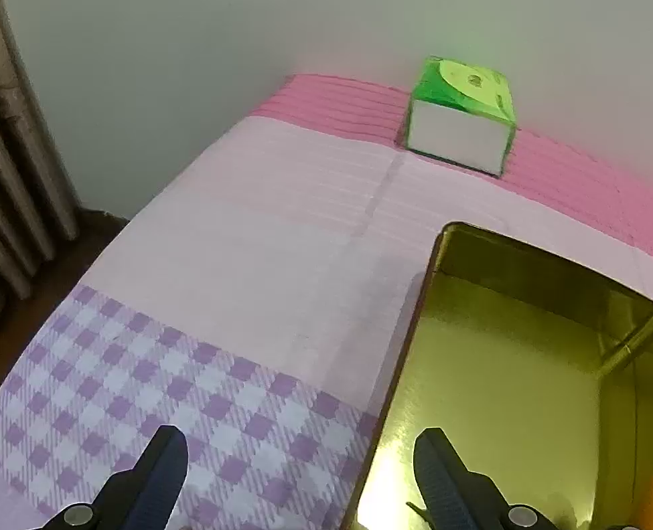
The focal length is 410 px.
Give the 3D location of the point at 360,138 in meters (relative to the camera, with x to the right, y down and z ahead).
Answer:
(0.033, -0.120, 0.382)

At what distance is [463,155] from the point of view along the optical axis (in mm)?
355

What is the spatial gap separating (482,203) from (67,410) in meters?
0.337

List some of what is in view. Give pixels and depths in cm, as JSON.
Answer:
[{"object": "checked cloth", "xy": [136, 394], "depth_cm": 20.3}]

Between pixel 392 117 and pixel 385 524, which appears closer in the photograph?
pixel 385 524

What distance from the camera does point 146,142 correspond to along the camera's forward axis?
0.690 metres

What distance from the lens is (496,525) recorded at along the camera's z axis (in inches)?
2.63

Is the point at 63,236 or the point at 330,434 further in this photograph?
the point at 63,236

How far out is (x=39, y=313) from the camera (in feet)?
2.790

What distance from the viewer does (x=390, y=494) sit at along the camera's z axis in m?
0.175

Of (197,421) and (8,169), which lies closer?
(197,421)

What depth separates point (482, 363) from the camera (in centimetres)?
22.5

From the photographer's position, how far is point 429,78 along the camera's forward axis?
0.355m

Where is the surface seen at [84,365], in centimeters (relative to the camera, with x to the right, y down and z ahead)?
(-14.4, 5.6, 21.2)

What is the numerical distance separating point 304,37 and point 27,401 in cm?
47.3

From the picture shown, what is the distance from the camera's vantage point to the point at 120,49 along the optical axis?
0.551 m

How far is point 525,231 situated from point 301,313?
19.7cm

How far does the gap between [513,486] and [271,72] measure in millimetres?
526
